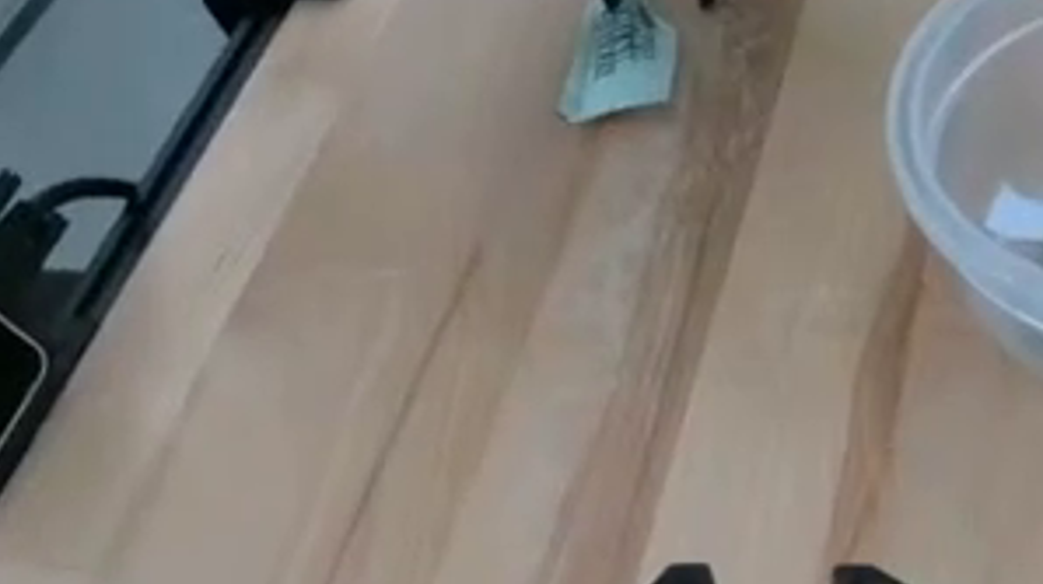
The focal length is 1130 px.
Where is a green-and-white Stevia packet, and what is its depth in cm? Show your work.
Location: (621, 61)
Opposite edges: (575, 57), (677, 57)
Size in the image = 677 - 575 = 102 px
Actual size ≈ 3.1 cm
Depth = focal length · actual size / size in the image = 1130 · 3.1 / 102 = 34.3 cm
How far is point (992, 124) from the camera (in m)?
0.251
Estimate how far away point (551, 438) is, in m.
0.264
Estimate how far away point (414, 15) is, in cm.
36.8
